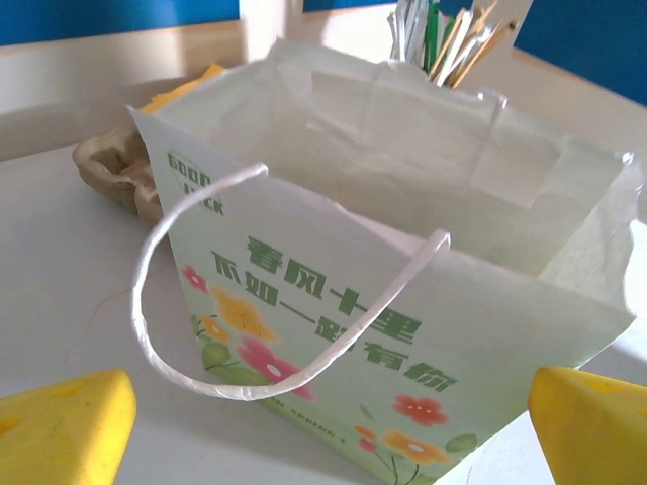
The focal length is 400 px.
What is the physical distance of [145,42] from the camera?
1.870 feet

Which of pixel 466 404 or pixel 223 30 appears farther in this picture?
pixel 223 30

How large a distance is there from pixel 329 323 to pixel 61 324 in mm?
314

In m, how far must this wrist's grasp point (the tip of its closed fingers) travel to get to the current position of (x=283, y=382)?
0.044

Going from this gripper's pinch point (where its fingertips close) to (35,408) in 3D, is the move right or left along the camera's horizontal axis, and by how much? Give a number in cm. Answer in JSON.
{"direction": "left", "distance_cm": 5.4}

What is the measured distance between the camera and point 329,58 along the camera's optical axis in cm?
23.8

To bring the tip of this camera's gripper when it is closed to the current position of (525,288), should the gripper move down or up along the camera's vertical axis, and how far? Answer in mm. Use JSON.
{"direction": "up", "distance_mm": 20}

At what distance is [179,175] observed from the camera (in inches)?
7.21

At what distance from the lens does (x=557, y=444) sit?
3.31 inches

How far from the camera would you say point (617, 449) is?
67 millimetres

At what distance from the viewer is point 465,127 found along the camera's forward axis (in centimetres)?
22.6

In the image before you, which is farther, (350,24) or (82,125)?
(350,24)

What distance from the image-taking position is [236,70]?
0.712ft

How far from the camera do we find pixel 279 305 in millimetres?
206

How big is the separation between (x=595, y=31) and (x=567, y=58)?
1.96 inches

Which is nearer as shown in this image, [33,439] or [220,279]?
[33,439]

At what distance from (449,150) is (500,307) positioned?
0.128m

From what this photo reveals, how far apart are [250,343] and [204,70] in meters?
0.543

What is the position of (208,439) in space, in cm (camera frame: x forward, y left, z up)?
(32.2, 9.4, -16.1)

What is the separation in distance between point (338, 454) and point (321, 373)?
0.134 m

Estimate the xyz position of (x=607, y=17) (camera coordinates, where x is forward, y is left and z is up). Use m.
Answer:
(0.592, -0.425, 0.337)

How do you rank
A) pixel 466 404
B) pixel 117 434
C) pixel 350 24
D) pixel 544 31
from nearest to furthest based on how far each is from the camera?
1. pixel 117 434
2. pixel 466 404
3. pixel 544 31
4. pixel 350 24

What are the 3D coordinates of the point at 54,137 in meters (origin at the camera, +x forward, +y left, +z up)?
(0.572, 0.393, 0.151)

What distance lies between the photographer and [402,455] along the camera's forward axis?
263 mm

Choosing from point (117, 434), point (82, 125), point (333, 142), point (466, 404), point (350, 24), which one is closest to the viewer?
point (117, 434)

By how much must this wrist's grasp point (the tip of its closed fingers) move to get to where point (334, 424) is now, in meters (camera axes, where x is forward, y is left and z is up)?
(0.194, -0.006, -0.098)

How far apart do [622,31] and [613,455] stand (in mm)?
736
